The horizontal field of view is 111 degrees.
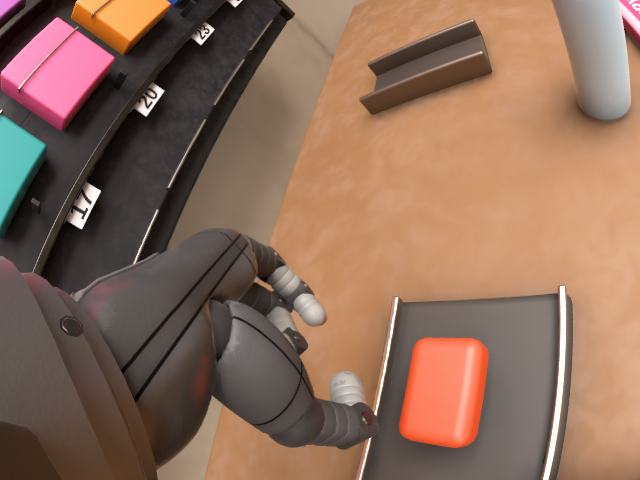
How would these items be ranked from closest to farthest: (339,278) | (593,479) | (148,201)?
1. (593,479)
2. (339,278)
3. (148,201)

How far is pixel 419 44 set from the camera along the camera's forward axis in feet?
1.297

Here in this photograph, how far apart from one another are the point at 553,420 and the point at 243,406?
0.173m

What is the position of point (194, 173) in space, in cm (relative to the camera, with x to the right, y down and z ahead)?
(-34.1, -18.1, 83.8)

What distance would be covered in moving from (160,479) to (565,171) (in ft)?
5.897

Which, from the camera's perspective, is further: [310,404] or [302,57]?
[302,57]

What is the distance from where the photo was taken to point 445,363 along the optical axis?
15.5cm

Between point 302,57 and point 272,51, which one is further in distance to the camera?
point 302,57

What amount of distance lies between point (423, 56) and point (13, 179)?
72.8 centimetres

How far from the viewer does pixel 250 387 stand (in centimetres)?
7.2

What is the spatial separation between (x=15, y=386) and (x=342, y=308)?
0.994ft

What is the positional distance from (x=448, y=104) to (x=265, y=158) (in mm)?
1687

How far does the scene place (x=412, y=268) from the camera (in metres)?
0.284

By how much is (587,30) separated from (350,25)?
676 mm

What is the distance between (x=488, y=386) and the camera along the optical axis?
17.8cm

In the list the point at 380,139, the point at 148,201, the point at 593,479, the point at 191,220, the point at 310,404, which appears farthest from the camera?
the point at 191,220

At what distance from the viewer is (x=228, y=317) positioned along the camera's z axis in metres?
0.076

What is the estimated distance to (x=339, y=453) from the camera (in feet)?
0.784

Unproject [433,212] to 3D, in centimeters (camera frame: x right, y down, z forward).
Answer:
(10.6, -2.6, 29.6)

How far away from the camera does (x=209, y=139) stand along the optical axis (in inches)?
34.75

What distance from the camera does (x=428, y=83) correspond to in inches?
14.18

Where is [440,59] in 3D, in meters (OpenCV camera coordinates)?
(0.164, -0.246, 0.382)

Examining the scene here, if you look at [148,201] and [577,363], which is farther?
[148,201]
